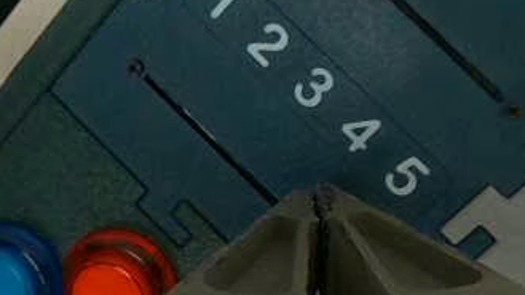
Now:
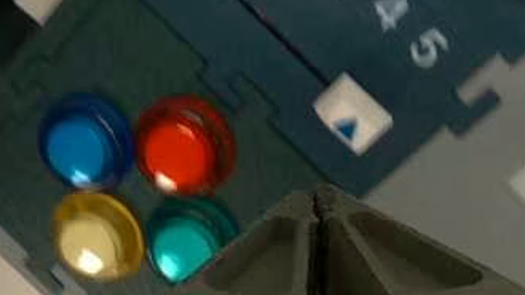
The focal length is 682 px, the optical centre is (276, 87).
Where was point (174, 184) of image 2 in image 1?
out of view
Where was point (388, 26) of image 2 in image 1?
[359, 151]
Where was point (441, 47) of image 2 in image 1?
[421, 176]
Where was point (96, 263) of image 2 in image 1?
out of view
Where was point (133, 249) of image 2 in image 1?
out of view
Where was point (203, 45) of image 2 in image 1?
[142, 168]
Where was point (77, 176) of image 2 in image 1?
out of view
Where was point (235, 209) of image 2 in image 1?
out of view
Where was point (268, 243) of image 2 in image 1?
on the gripper
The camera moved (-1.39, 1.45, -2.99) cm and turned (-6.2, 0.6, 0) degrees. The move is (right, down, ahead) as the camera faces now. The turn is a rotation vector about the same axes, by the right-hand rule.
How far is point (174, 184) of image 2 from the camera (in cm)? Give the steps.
Match in image 1: out of view, so can't triangulate
Depth by eye ≈ 20.9 cm
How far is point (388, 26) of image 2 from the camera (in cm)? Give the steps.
Match in image 1: (359, 151)
Lens distortion: small
Without the rotation = (359, 151) rotated by (6.2, -0.6, 0) degrees = (351, 77)
Disparity in y = 77 - 26 = 51 px
Pixels from centre = 77 - 87 = -10 px
Depth = (focal length * move down - pixels from centre * move ahead) / disparity = (682 * 1.45 - (-10) * (-2.99)) / 51 = (988.9 - 29.9) / 51 = 959 / 51 = 18.8 cm
